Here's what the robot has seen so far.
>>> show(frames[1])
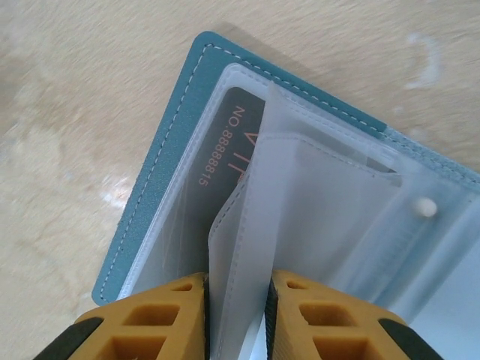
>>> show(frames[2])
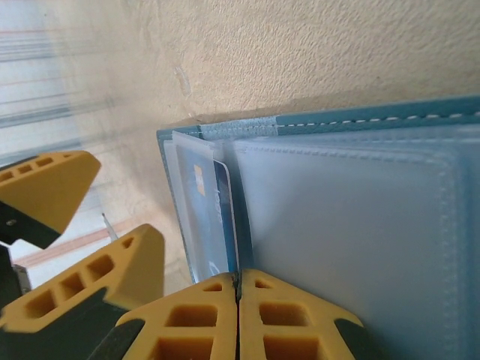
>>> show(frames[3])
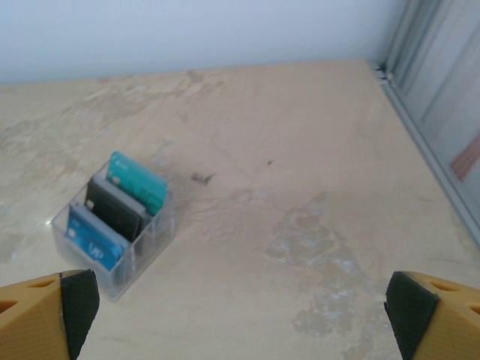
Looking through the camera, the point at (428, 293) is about 7.5 cm away.
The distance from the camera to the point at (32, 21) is 53.7 cm.
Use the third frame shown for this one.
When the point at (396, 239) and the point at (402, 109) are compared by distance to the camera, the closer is the point at (396, 239).
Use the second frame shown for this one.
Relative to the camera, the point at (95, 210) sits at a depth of 70.0 cm.
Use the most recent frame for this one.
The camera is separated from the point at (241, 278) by 32.5 cm.
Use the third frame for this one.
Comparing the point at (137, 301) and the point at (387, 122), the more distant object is the point at (387, 122).
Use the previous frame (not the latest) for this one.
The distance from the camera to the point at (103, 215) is 70.3 cm.
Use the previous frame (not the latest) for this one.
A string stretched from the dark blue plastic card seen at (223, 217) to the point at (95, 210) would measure 69.3 cm.
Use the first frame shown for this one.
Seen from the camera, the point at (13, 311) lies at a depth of 12.7 cm.
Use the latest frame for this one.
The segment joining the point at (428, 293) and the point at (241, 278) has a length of 26.7 cm.
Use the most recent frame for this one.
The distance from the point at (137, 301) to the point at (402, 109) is 50.4 cm.
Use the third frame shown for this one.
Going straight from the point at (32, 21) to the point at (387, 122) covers 64.8 cm.
